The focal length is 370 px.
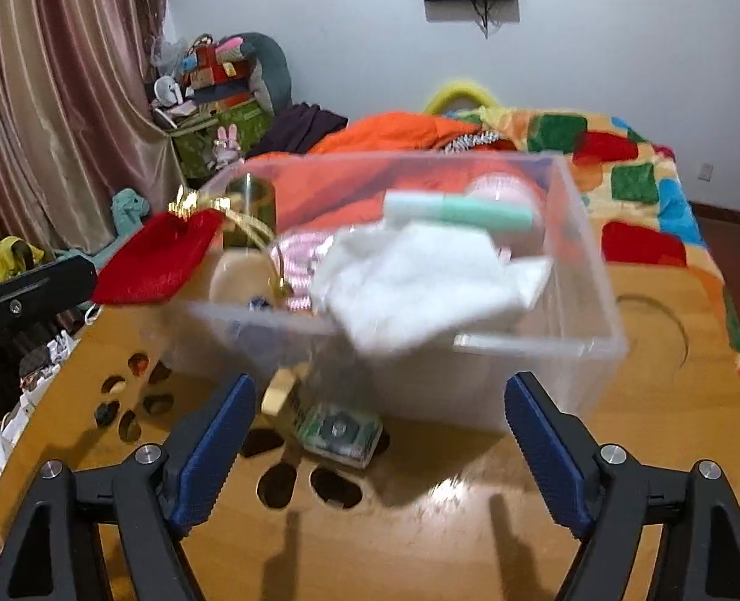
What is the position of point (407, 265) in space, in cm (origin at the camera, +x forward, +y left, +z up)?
(14.1, -1.4, 1.3)

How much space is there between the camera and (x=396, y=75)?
153.4 centimetres

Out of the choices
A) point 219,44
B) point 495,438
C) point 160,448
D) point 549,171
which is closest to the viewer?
point 160,448

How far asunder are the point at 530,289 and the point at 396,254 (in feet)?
0.189

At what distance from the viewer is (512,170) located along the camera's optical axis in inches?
8.75

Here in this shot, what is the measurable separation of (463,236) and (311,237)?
134 millimetres

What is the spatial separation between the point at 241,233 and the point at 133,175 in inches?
73.80

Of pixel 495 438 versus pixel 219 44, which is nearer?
pixel 495 438

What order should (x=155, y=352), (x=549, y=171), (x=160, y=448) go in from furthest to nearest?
(x=155, y=352), (x=549, y=171), (x=160, y=448)

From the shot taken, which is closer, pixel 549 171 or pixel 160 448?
pixel 160 448

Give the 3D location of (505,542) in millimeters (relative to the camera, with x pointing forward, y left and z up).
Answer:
(129, -57, -105)

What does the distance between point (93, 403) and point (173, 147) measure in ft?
6.014

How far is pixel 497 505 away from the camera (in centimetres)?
14.2

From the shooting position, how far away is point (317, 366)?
0.157 meters

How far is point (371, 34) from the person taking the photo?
142.6 centimetres

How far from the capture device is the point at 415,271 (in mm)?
137

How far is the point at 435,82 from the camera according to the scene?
1510 mm

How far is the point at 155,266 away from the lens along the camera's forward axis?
0.546 ft

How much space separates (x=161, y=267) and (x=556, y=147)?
2.803 ft

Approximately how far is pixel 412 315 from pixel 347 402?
0.085m

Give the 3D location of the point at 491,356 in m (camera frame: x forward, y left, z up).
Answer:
(0.123, -0.042, -0.020)

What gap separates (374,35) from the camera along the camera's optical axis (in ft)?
4.674
